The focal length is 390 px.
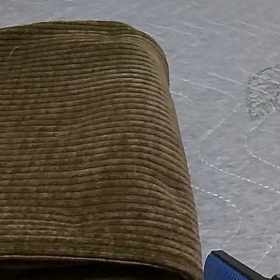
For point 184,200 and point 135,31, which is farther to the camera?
point 135,31

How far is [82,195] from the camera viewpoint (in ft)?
0.765

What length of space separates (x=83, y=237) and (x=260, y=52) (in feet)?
1.362

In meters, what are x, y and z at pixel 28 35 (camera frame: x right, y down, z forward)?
(-0.101, -0.099, 0.342)

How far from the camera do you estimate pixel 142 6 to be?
2.034ft

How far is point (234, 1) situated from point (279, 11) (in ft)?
0.284

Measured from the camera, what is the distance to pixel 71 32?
1.147 ft

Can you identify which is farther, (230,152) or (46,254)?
(230,152)

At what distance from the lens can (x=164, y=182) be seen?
0.253 m

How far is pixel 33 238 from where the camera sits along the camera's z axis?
204 mm

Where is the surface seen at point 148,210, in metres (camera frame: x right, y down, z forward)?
(0.005, 0.041, 0.226)

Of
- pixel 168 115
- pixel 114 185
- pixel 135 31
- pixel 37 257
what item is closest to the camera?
pixel 37 257

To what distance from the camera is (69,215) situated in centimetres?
22.2

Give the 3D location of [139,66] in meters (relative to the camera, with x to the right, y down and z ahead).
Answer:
(0.000, -0.062, 0.326)

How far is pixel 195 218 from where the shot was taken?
247 mm

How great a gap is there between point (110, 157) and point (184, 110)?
178 mm

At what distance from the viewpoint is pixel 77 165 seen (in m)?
0.253

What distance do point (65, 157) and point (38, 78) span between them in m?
0.094

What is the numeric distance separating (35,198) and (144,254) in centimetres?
7.9

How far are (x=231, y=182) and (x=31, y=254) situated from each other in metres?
0.199

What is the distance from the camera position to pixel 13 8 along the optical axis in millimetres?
611

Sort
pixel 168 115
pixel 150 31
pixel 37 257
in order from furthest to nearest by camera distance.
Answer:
pixel 150 31
pixel 168 115
pixel 37 257

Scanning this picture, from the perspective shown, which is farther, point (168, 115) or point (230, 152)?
point (230, 152)
